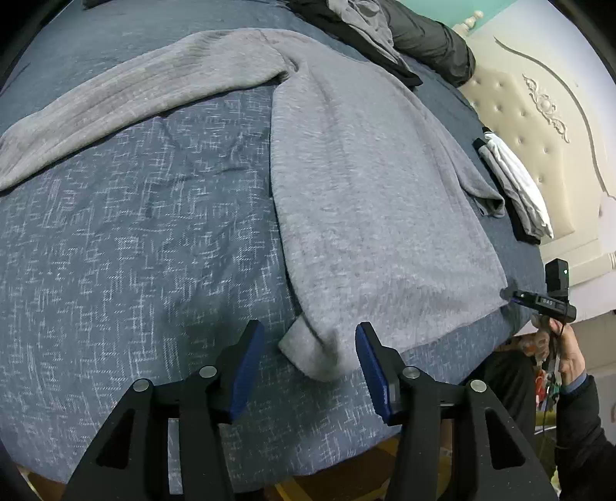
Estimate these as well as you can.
What's the distance from my viewpoint to pixel (x=469, y=144)?
23.3 in
What's the distance from my viewpoint to pixel (x=155, y=372)?
5.1 in
What's the distance from my viewpoint to pixel (x=284, y=167)?
9.0 in
What's the distance from my viewpoint to pixel (x=265, y=199)?
8.6 in
What's the distance from my viewpoint to pixel (x=499, y=267)?
14.5 in
What's the distance from my viewpoint to pixel (x=379, y=241)?
10.0 in
